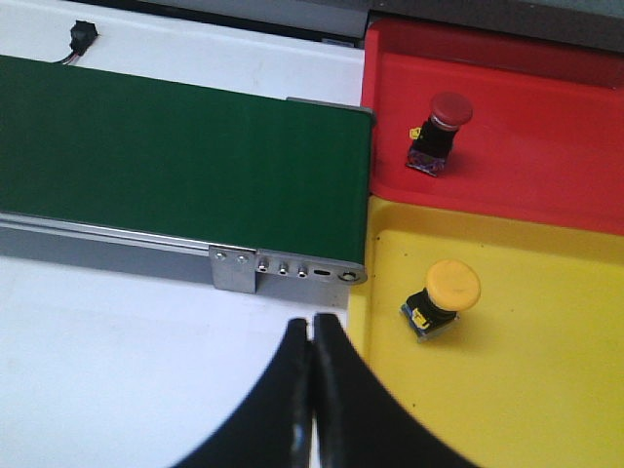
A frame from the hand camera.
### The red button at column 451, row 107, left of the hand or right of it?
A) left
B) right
B

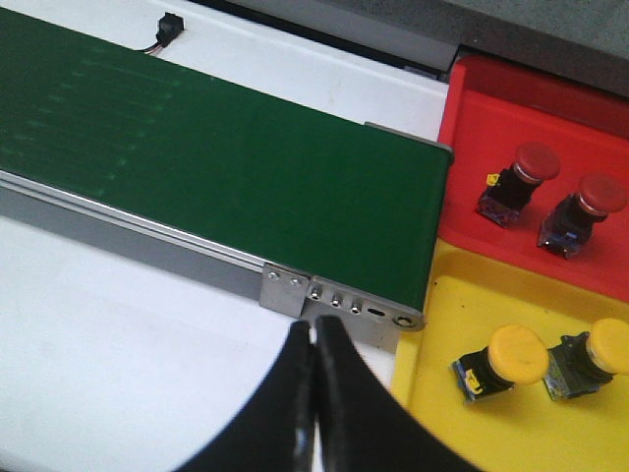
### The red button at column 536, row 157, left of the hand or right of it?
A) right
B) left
A

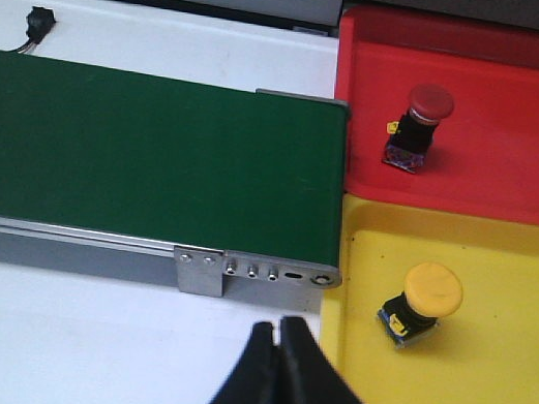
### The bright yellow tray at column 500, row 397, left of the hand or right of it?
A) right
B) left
A

